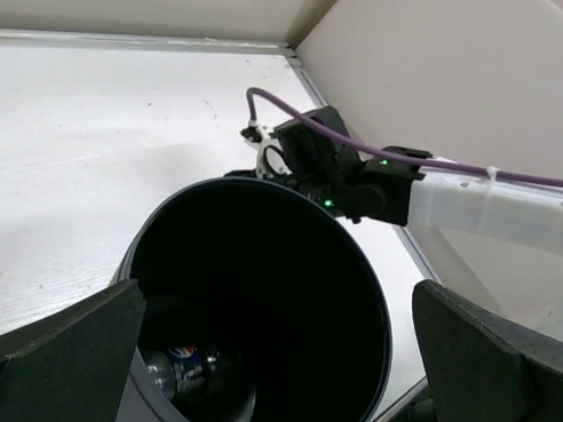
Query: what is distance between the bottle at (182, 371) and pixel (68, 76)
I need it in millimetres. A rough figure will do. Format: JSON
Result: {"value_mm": 466}
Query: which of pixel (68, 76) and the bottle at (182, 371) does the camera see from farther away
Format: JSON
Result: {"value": "pixel (68, 76)"}
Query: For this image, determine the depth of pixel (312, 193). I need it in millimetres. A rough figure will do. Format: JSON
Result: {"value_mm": 498}
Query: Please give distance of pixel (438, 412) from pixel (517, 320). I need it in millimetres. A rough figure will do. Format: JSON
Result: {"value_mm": 826}
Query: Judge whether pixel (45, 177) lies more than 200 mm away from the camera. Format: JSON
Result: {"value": true}
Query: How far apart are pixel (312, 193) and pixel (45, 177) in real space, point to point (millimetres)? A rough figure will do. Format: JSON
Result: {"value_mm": 337}
